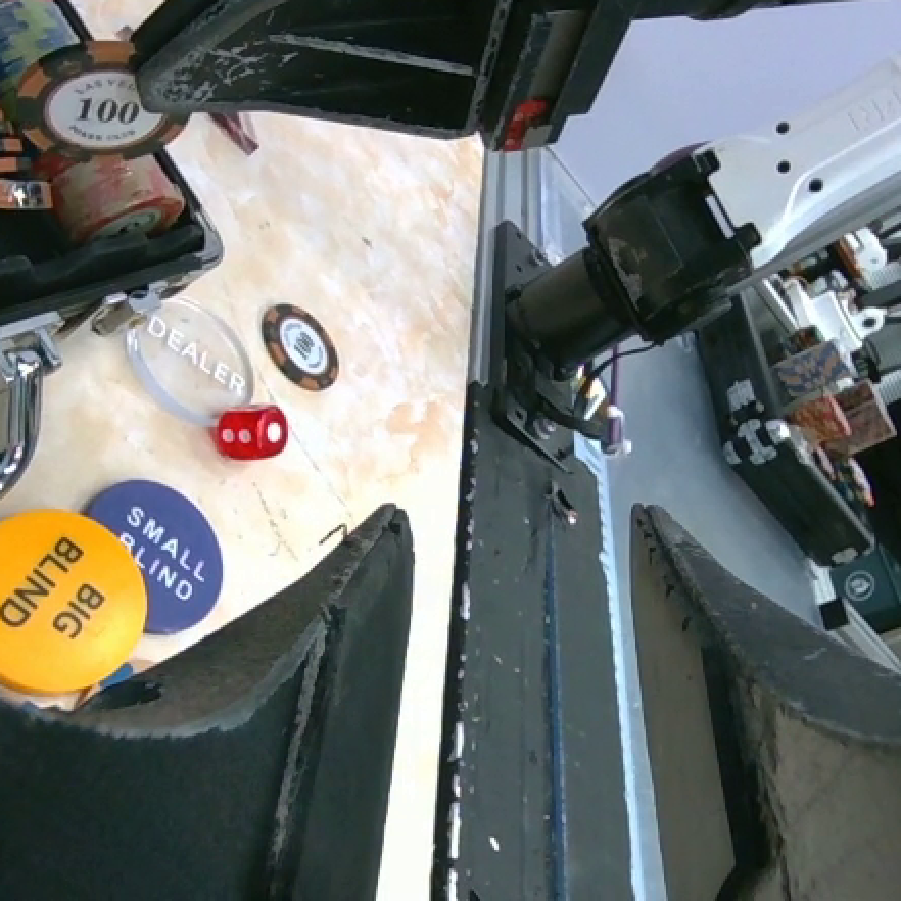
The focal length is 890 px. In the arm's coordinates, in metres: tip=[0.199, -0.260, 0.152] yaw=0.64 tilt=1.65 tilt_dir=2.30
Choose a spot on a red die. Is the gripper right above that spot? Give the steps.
Red die: pixel (250, 432)
Spot straight below the gripper: (66, 777)
Gap right in the image ≈ 0.010 m
Gap up in the image ≈ 0.117 m
Image right, in the arm's axes = (cos(yaw), sin(yaw)) = (cos(0.64), sin(0.64)) = (0.802, 0.597)
Image up, in the arm's axes = (-sin(yaw), cos(yaw)) = (-0.597, 0.802)
Move = gap right × image right + gap up × image up = 0.010 × (0.802, 0.597) + 0.117 × (-0.597, 0.802) = (-0.062, 0.100) m
Goal = tip + move = (0.199, -0.260) + (-0.062, 0.100) = (0.137, -0.160) m
Distance to move = √((-0.062)² + 0.100²) = 0.118 m
Lined up (within 0.02 m)? 0.118 ≥ 0.02, so no
